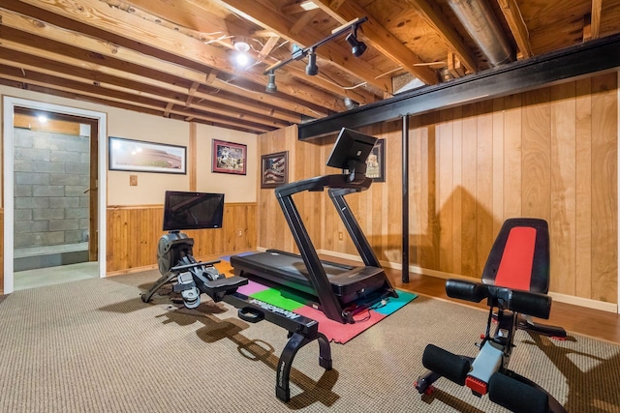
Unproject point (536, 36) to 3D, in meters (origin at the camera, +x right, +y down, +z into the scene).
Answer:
(2.10, -1.58, 2.52)

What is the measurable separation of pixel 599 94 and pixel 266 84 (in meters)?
3.30

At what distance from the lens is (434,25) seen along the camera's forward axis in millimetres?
2049

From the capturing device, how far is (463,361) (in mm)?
1271

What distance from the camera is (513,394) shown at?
1086 mm

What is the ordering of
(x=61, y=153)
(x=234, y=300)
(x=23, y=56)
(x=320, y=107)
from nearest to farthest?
(x=234, y=300) → (x=23, y=56) → (x=320, y=107) → (x=61, y=153)

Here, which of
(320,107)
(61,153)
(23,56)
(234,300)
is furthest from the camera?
(61,153)

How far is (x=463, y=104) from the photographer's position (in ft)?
10.8

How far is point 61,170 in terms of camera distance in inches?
210

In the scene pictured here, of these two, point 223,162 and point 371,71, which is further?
point 223,162

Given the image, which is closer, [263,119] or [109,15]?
[109,15]

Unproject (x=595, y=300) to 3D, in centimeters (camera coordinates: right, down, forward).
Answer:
(272, 90, 260)

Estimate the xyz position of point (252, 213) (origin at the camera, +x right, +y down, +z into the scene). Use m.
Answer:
(-1.17, 0.14, 5.50)

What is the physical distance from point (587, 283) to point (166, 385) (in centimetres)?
369

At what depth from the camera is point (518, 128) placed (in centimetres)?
298

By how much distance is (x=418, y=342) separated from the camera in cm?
203

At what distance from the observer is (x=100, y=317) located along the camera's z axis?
245cm

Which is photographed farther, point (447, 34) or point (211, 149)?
point (211, 149)

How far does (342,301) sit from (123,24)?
9.48 ft

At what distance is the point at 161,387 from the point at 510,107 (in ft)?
13.2

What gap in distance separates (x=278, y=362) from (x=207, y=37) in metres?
2.58

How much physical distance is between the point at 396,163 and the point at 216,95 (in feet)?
8.87

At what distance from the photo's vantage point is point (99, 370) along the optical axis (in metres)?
1.70
